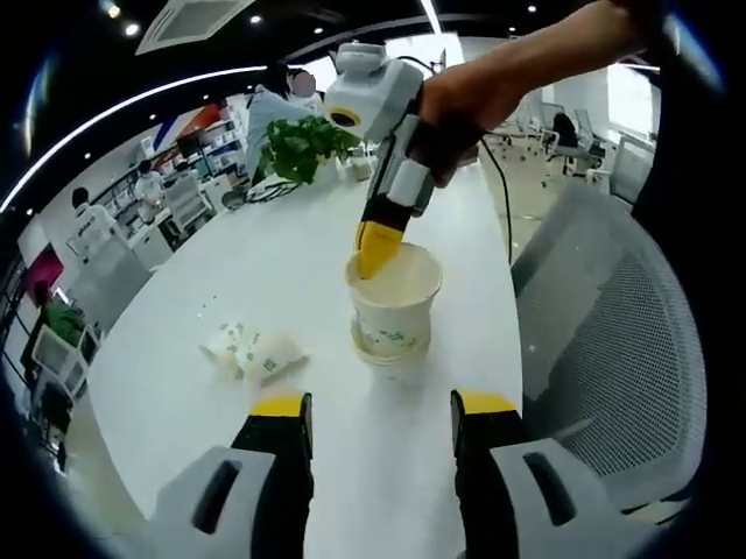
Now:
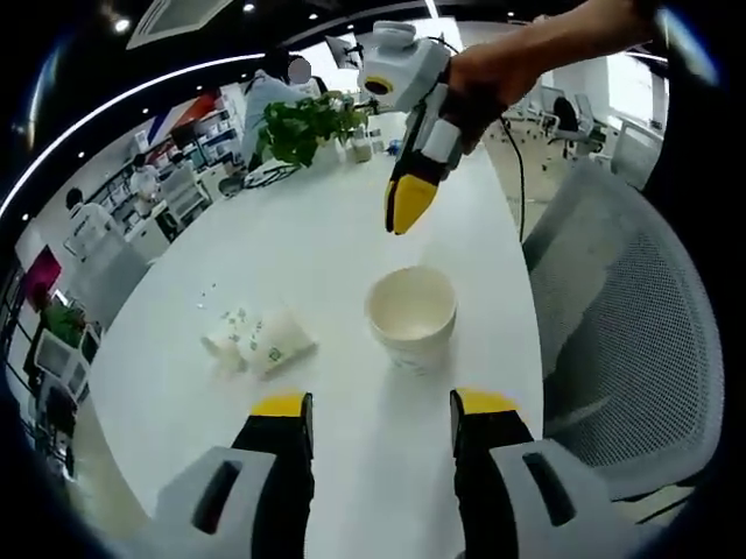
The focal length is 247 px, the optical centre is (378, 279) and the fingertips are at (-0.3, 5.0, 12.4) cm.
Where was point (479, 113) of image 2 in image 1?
[454, 143]
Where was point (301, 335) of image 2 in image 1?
[295, 348]
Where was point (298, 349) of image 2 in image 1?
[292, 361]
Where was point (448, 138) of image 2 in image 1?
[415, 178]
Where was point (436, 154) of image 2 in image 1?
[402, 197]
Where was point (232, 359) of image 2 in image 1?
[230, 367]
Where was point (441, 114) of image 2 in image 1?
[408, 152]
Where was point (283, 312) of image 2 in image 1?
[278, 327]
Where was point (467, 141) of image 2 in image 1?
[440, 175]
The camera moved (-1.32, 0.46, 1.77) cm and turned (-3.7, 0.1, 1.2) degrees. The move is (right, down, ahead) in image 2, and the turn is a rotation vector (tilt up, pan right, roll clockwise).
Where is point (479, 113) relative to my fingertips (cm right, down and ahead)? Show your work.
In image 1: (454, 143)
Lens distortion: too large to triangulate
Depth by eye: about 16.8 cm
Right of the camera: about 8.9 cm
Down from the camera: about -14.7 cm
From the fingertips = (right, down, depth) - fingertips = (8.9, -14.7, 16.8) - (-0.3, 5.0, 12.4) = (9.2, -19.7, 4.4) cm
Between the fingers? no
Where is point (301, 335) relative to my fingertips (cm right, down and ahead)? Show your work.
In image 1: (295, 348)
Lens distortion: small
Corrected for the turn = (295, 348) rotated by (3.7, -0.1, -1.2) degrees = (297, 333)
Parallax in x = 297 - 301 = -4 px, too small to triangulate
Depth by eye: about 28.0 cm
Right of the camera: about -9.2 cm
Down from the camera: about 6.7 cm
From the fingertips = (right, down, depth) - fingertips = (-9.2, 6.7, 28.0) - (-0.3, 5.0, 12.4) = (-8.9, 1.7, 15.6) cm
Between the fingers? no
